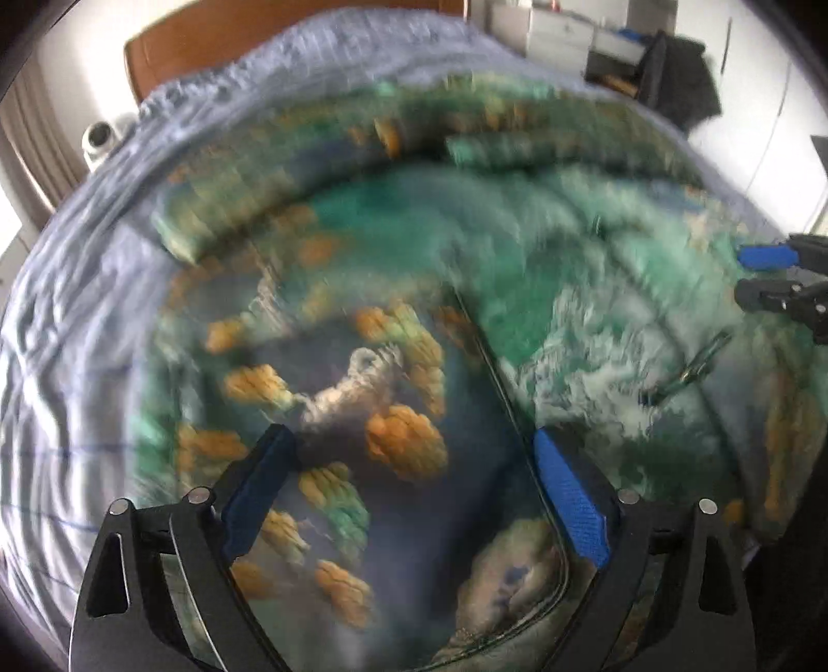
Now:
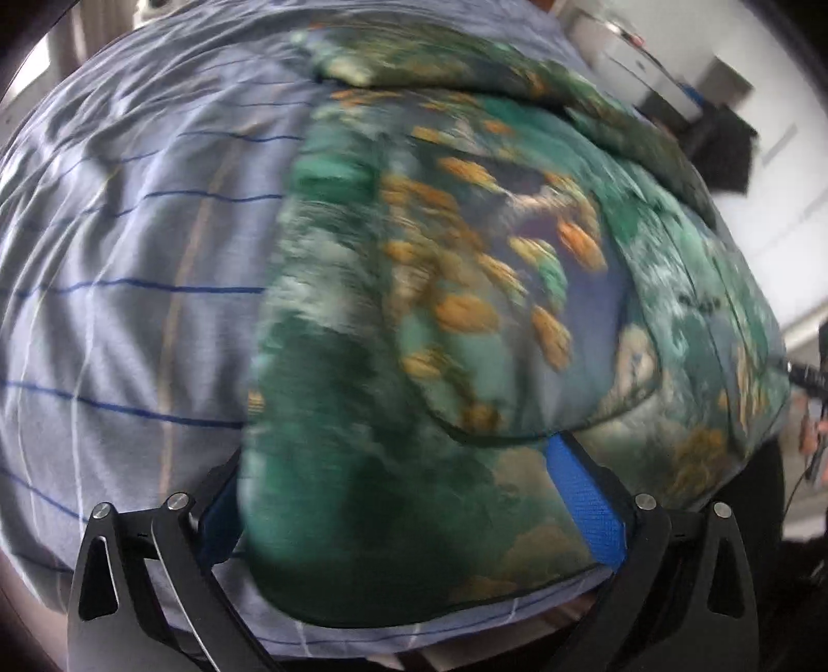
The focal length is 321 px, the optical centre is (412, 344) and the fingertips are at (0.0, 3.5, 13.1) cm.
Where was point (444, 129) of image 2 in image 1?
[246, 305]
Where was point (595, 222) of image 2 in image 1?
[441, 374]
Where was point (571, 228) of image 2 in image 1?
[389, 416]
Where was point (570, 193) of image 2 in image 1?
[397, 340]
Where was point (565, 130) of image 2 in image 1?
[437, 182]
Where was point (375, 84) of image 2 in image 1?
[202, 253]
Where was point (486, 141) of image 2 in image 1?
[288, 301]
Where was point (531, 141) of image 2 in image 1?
[366, 251]
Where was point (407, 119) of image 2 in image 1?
[204, 315]
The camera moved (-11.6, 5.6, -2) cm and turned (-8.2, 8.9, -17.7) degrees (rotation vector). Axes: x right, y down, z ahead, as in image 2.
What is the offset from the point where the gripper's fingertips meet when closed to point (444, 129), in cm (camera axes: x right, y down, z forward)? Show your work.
Match in image 1: (246, 305)
Lens distortion: too large to triangulate
Depth by eye ≈ 14.5 cm
Right of the camera ≈ 1.7 cm
Down from the camera ≈ -11.7 cm
From the fingertips = (right, down, depth) - fingertips = (1.7, -11.7, 14.5) - (0.0, 3.5, 13.1) = (1.7, -15.2, 1.4) cm
Would the fingertips close on that exact spot? no
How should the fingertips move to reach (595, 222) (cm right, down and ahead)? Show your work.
Match in image 1: (441, 374)
Lens distortion: too large to triangulate
Depth by eye ≈ 14.7 cm
Right of the camera ≈ 10.1 cm
Down from the camera ≈ -6.8 cm
From the fingertips = (right, down, depth) - fingertips = (10.1, -6.8, 14.7) - (0.0, 3.5, 13.1) = (10.1, -10.3, 1.6) cm
Would the fingertips close on that exact spot? no
